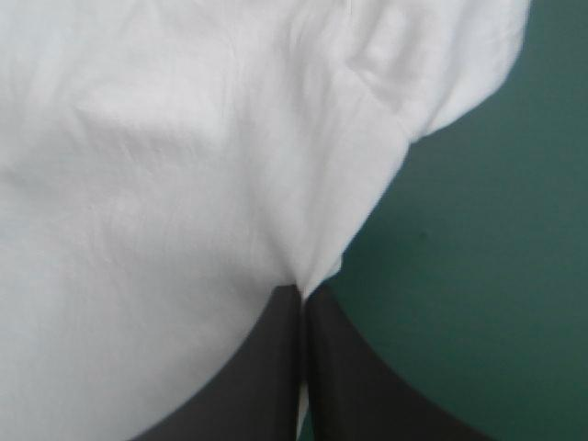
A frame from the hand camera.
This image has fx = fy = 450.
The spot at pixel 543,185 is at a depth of 8.0 in.
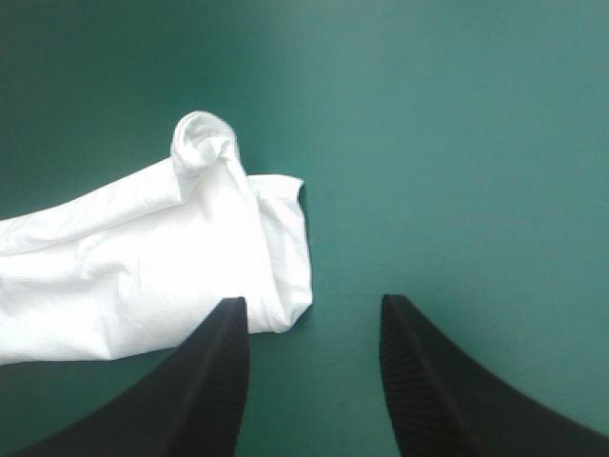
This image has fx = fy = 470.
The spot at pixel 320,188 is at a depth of 13.3 in.
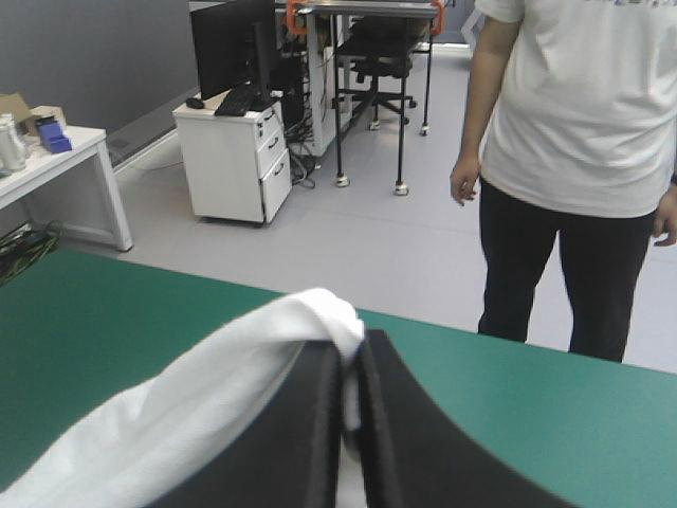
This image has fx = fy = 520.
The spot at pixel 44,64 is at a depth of 112.8 in.
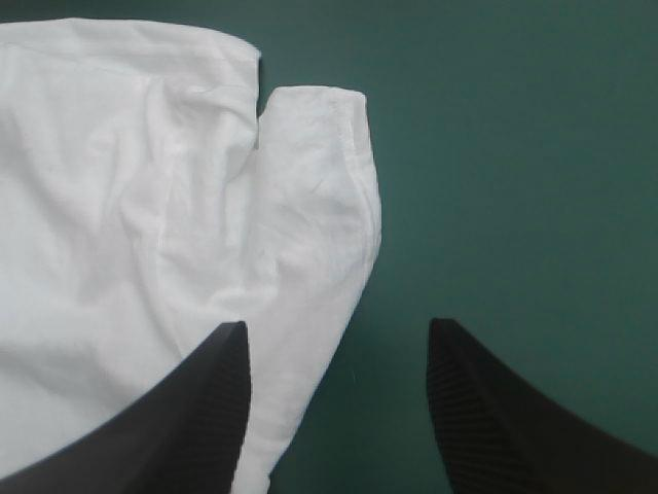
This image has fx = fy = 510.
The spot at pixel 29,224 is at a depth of 11.1 in.
